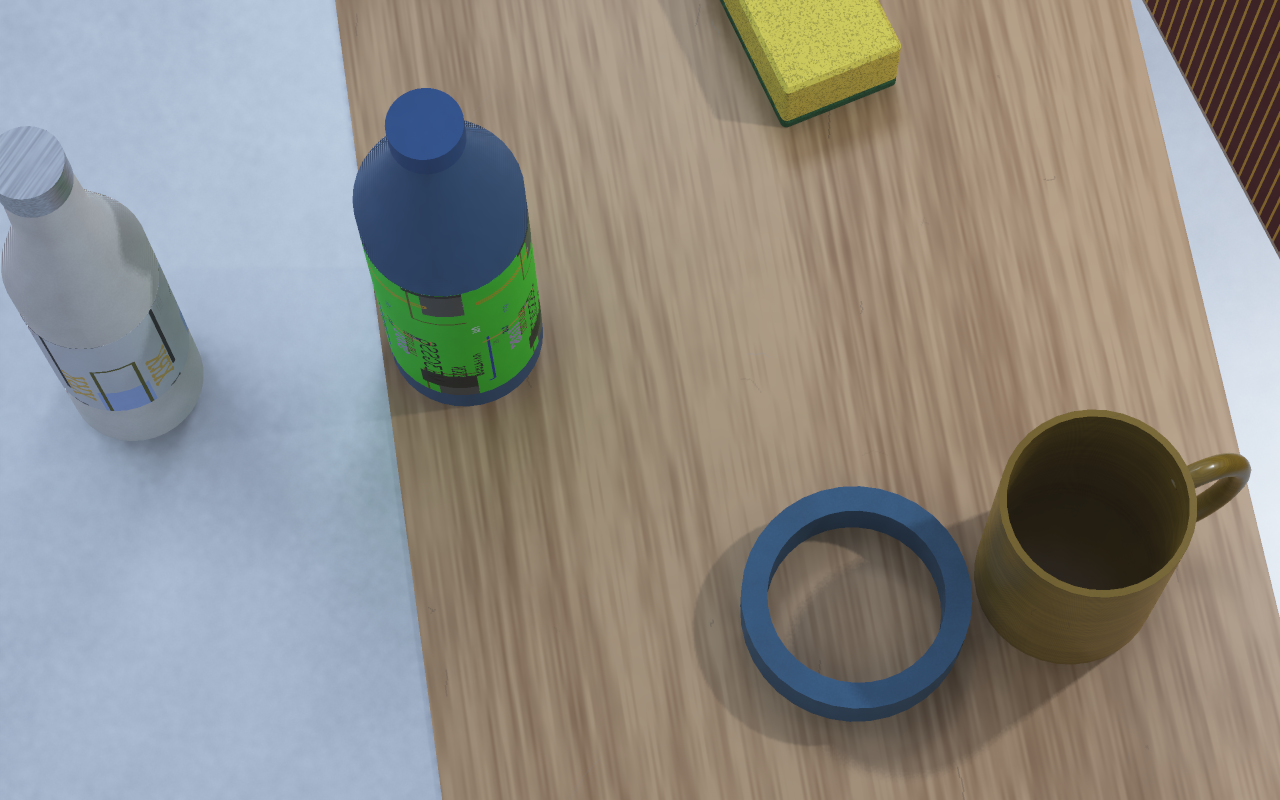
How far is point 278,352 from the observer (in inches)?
50.20

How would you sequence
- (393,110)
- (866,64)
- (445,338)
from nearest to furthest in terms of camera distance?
(393,110) → (445,338) → (866,64)

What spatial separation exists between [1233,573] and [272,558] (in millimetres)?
419

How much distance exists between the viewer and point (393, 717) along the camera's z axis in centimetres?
121.7

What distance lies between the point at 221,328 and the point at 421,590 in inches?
6.13

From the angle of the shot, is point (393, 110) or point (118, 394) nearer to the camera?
point (393, 110)

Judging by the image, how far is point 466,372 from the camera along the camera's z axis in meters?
1.22

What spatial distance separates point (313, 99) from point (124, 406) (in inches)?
7.36

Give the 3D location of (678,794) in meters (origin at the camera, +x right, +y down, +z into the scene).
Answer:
(0.016, 0.167, 1.201)

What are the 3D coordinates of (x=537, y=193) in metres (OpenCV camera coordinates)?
(-0.047, -0.095, 1.297)

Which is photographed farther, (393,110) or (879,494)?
(879,494)

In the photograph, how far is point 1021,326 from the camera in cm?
127.2

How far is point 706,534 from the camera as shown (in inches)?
48.84

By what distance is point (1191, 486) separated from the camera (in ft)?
3.72

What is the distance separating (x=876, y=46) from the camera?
1277mm

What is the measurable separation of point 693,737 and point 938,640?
0.369ft

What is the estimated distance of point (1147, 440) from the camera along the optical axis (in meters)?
1.15
